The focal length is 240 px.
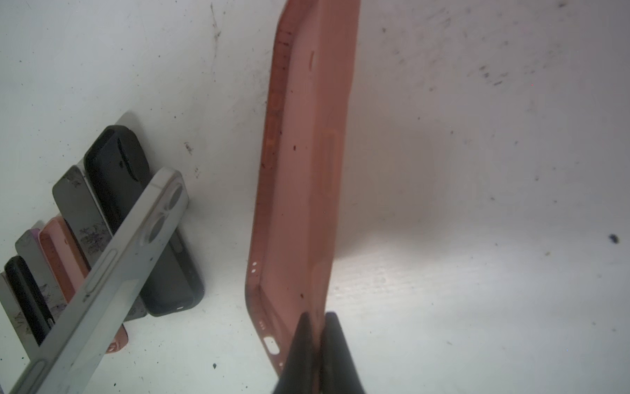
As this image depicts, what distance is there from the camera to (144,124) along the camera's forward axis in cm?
18.4

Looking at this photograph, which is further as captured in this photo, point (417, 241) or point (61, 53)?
point (61, 53)

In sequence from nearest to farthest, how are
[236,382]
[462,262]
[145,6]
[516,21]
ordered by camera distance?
[516,21], [462,262], [145,6], [236,382]

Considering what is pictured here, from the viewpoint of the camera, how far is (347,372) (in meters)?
0.062

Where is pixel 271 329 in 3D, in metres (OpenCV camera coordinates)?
(-0.022, 0.063, 0.123)

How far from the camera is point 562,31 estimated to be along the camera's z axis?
0.087m

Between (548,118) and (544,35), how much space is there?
0.097 ft

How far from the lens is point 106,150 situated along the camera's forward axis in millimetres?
203

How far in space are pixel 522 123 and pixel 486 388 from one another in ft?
0.413

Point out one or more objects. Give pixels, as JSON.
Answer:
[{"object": "empty pink case", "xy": [302, 164]}]

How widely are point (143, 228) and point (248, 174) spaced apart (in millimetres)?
63

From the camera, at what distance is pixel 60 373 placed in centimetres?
11.1

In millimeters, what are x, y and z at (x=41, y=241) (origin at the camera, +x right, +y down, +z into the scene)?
(-319, 48, 278)

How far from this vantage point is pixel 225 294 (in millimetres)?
188

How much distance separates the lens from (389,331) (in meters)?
0.141

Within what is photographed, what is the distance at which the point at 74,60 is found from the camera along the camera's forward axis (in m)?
0.200

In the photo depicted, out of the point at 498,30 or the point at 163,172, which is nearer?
the point at 498,30
